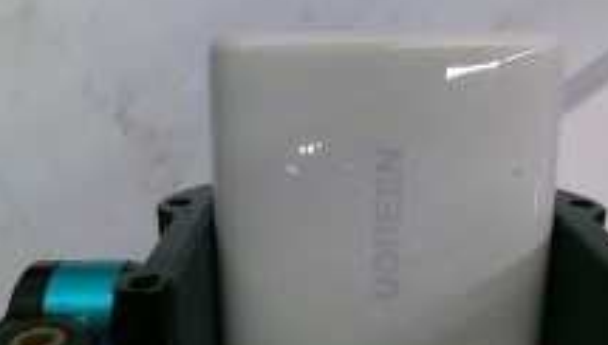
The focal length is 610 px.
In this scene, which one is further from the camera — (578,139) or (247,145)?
(578,139)

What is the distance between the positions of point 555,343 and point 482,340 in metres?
0.011

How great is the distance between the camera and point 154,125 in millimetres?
255

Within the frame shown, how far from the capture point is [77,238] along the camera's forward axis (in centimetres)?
24.8

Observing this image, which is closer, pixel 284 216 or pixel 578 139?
pixel 284 216

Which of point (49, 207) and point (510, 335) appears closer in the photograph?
point (510, 335)

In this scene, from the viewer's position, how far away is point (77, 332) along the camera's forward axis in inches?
2.78

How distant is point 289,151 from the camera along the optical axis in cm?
8.6

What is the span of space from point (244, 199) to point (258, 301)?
1.6cm

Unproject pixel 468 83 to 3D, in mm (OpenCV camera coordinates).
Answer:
(22, -12, 83)

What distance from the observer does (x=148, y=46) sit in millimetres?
260

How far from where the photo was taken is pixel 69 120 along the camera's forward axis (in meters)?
0.256

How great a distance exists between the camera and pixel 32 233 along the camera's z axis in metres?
0.249

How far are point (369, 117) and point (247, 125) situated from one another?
0.055 ft

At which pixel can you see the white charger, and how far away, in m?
(386,219), 0.086 m

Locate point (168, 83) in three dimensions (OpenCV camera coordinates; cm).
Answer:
(-5.6, -3.6, 25.8)

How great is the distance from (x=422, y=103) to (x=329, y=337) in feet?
0.121

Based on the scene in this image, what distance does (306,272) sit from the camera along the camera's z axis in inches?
3.45
